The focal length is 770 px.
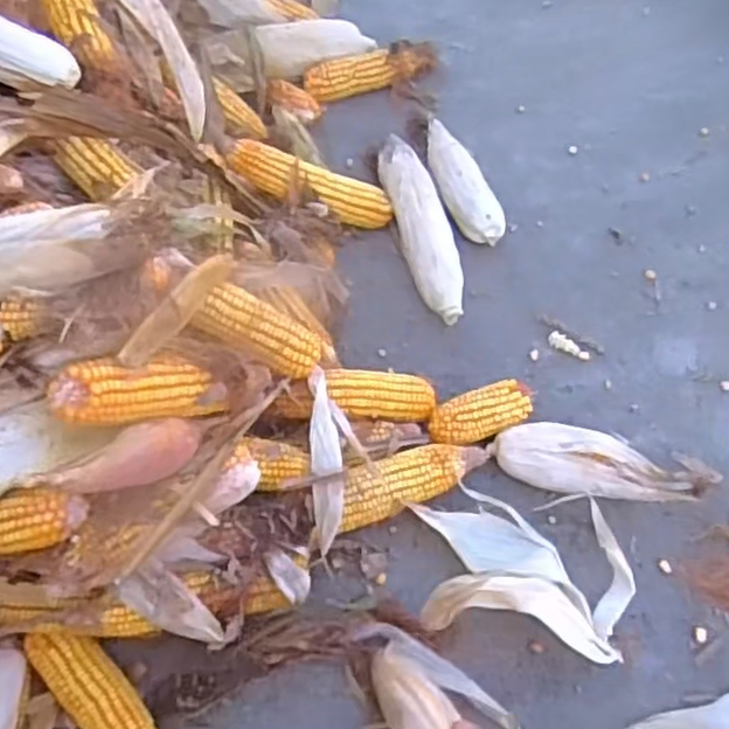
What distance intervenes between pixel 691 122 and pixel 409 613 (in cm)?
72.3

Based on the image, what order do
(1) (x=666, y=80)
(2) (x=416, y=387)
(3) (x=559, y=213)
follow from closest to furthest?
(2) (x=416, y=387) < (3) (x=559, y=213) < (1) (x=666, y=80)

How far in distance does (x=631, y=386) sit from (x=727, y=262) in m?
0.208

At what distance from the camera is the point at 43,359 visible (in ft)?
1.841

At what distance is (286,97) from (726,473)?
0.674 m

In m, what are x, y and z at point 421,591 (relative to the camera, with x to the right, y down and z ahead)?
(0.051, 0.205, 0.692)

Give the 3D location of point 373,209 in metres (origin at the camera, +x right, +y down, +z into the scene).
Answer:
(0.010, -0.178, 0.885)

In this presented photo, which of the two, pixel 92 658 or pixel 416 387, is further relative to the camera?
pixel 416 387

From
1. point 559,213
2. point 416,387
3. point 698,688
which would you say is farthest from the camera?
point 559,213

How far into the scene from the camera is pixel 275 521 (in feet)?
2.143

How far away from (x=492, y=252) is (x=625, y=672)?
46.0 centimetres

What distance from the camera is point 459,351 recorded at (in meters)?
0.828

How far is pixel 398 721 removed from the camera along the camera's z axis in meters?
0.590

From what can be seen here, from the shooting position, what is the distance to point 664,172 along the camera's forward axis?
94.6 centimetres

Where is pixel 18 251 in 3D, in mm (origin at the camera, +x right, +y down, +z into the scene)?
(-240, -78, 532)

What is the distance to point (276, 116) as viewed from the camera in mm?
955

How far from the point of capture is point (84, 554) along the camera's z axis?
58.0 cm

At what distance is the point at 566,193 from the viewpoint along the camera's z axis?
36.86 inches

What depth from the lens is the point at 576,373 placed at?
2.650 ft

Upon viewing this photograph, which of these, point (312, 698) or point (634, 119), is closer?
point (312, 698)

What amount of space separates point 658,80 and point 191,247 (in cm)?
69.7

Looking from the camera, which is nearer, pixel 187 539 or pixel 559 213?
pixel 187 539

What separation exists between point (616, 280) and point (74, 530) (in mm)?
616
